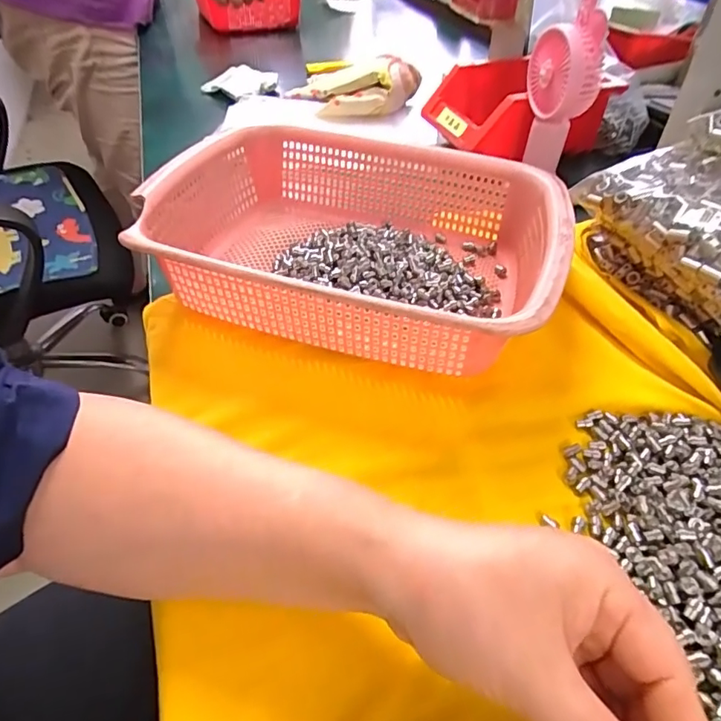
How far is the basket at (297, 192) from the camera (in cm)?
39.3
